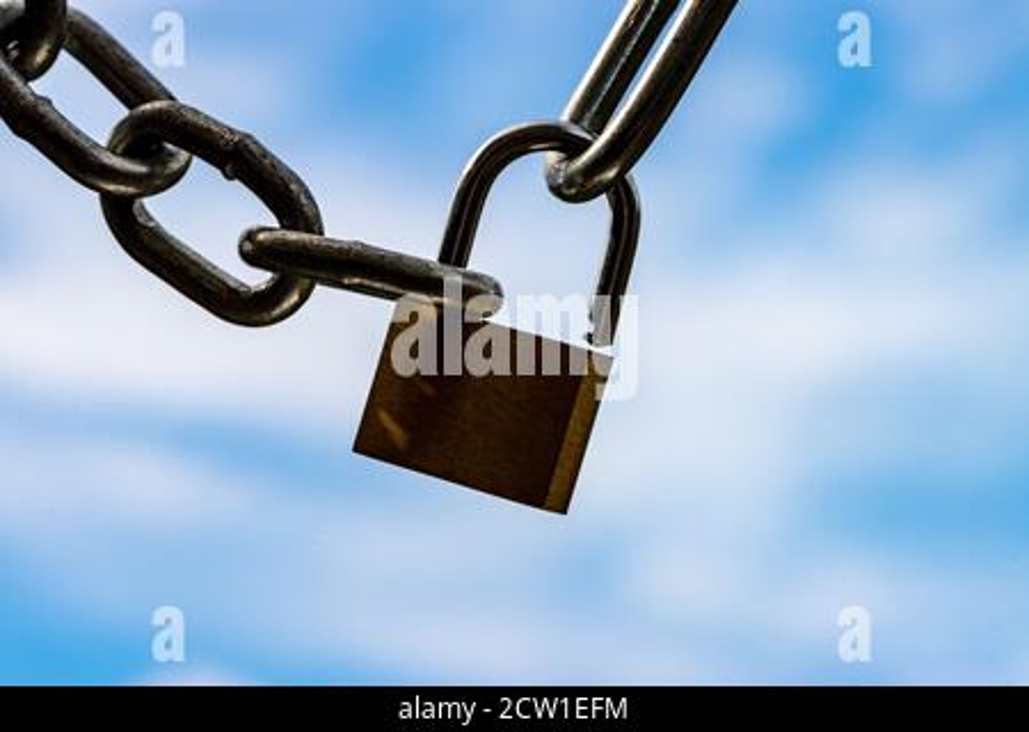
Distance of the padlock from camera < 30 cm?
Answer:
No
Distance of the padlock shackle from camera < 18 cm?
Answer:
No
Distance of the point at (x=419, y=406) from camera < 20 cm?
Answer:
No
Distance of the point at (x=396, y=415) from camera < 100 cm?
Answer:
Yes
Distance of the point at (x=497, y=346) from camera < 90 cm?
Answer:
Yes
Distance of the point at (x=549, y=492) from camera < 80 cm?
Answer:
Yes
